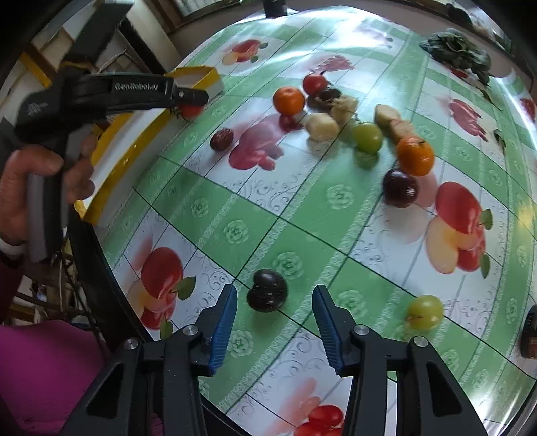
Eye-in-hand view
Is it wrong to say that the dark cherry near (267, 295) sits left of the dark round fruit near (399, 186) from the camera's point of view? -> No.
Poking the dark round fruit near (399, 186) so it moves toward the image's vertical centre line: right or left side? -> Right.
If you slide a sheet of paper up over the printed photo from its bottom edge, which of the dark round fruit near (399, 186) or the dark cherry near (267, 295) gets hidden first? -> The dark cherry.
